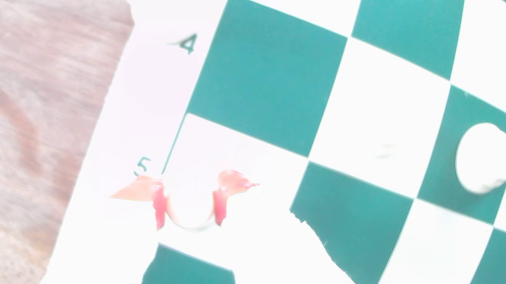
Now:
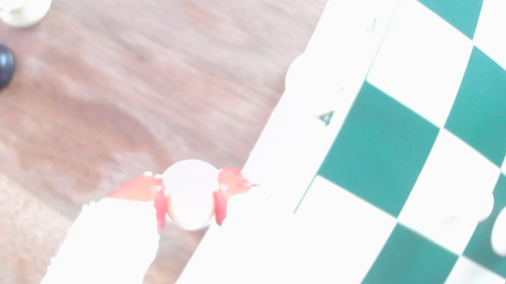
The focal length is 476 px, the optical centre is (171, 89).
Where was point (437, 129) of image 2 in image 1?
[343, 39]
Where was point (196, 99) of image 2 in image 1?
[43, 48]
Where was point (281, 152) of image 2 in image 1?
[139, 91]
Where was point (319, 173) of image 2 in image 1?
[189, 110]
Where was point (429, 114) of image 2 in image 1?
[328, 22]
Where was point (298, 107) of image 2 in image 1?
[152, 37]
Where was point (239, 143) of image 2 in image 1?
[92, 89]
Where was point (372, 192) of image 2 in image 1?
[265, 126]
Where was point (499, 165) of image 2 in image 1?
[446, 75]
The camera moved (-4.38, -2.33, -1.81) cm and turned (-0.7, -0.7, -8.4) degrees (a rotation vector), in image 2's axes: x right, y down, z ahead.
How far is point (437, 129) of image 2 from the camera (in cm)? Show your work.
Match in image 1: (343, 39)
Lens distortion: too large to triangulate
Depth ~ 14.6 cm
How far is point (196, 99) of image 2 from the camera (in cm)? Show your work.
Match in image 1: (43, 48)
Lens distortion: small
Corrected for the turn = (43, 48) rotated by (0.7, 0.7, 8.4) degrees = (57, 24)
Parallax in x = 57 - 196 = -139 px
Pixels from centre = 57 - 171 = -114 px
Depth = (focal length * move right - pixels from centre * move ahead) / parallax = (476 * (-4.38) - (-114) * (-1.81)) / (-139) = (-2084.88 - 206.34) / (-139) = -2291.22 / (-139) = 16.5 cm
